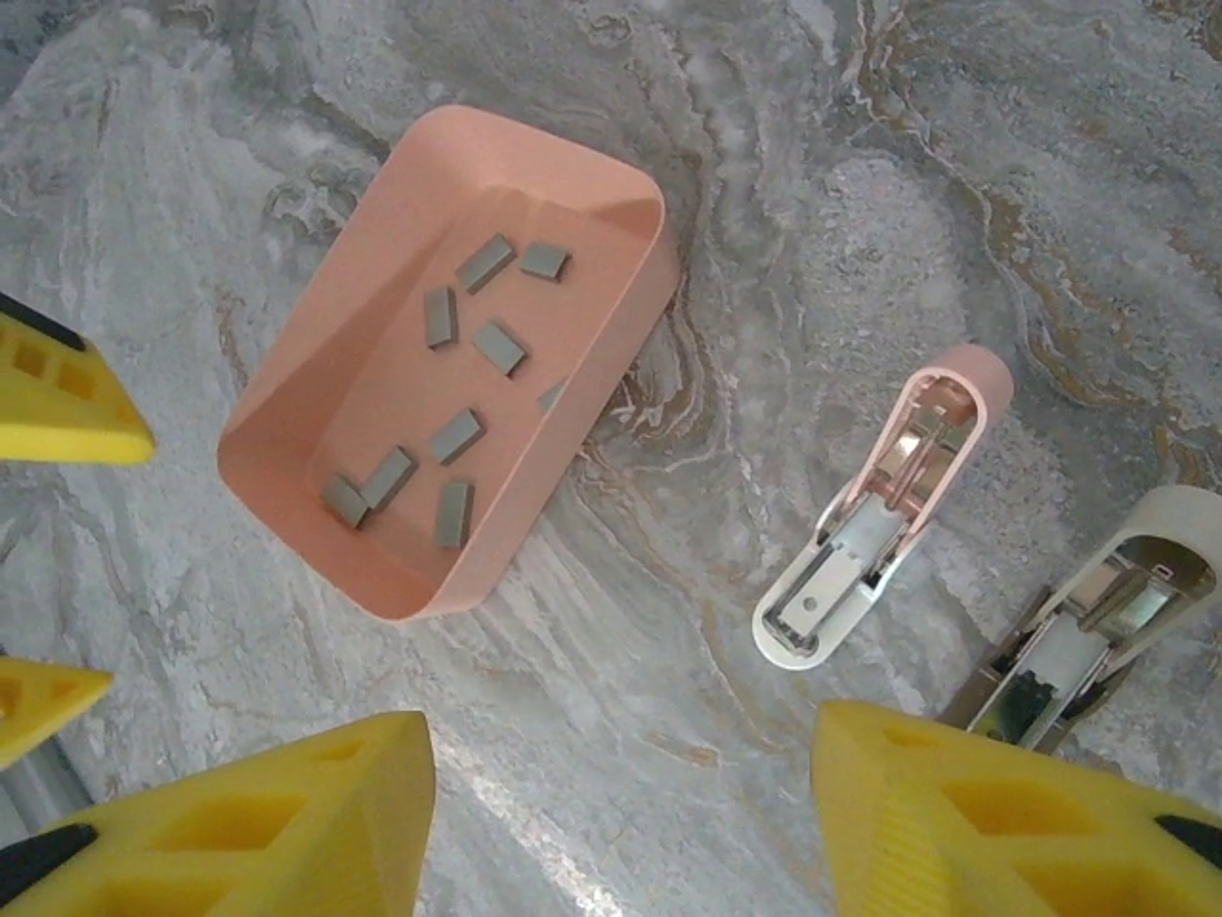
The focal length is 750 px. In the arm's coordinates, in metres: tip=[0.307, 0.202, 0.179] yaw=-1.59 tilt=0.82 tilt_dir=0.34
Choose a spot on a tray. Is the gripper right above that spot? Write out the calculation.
Tray: pixel (631, 211)
Spot straight below the gripper: (798, 715)
Offset right in the image ≈ -0.044 m
Offset up in the image ≈ 0.184 m
Image right, in the arm's axes = (cos(yaw), sin(yaw)) = (cos(-1.59), sin(-1.59)) = (-0.019, -1.000)
Image up, in the arm's axes = (-sin(yaw), cos(yaw)) = (1.000, -0.019)
Move = offset right × image right + offset up × image up = -0.044 × (-0.019, -1.000) + 0.184 × (1.000, -0.019) = (0.185, 0.041) m
Target = tip + move = (0.307, 0.202) + (0.185, 0.041) = (0.492, 0.243) m
Distance to move = √(0.185² + 0.041²) = 0.189 m
Lined up (within 0.02 m)? 0.189 ≥ 0.02, so no
